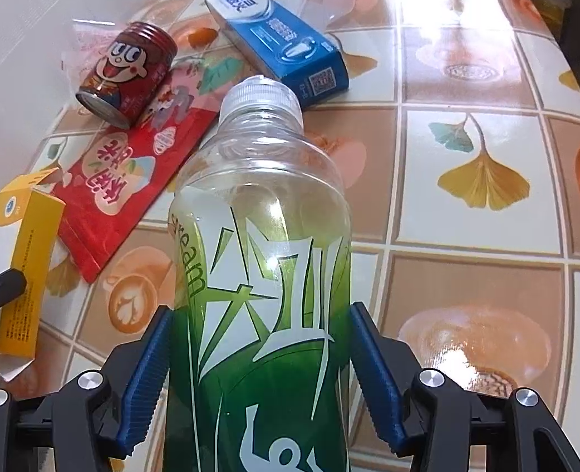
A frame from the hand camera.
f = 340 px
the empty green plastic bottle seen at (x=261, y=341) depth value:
10 cm
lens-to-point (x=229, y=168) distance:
11 cm
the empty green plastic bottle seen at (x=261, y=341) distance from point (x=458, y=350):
9 cm
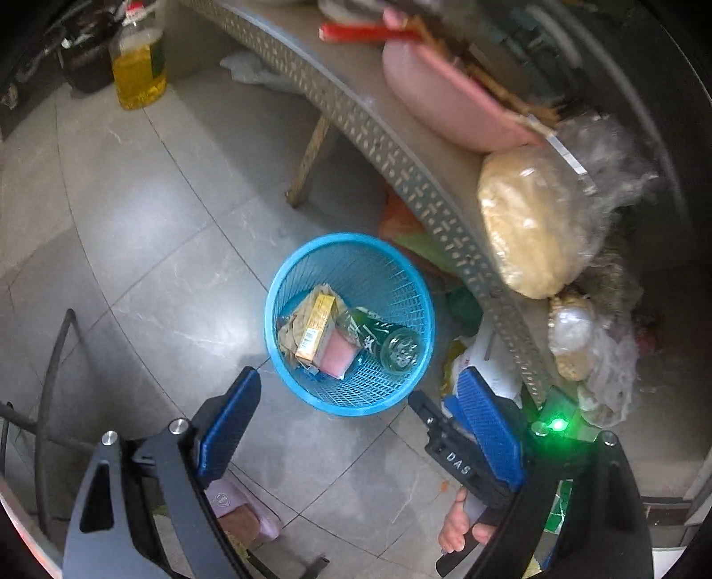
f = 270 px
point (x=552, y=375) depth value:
31 cm
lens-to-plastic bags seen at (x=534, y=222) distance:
25 cm
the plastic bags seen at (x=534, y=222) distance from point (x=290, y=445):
58 cm
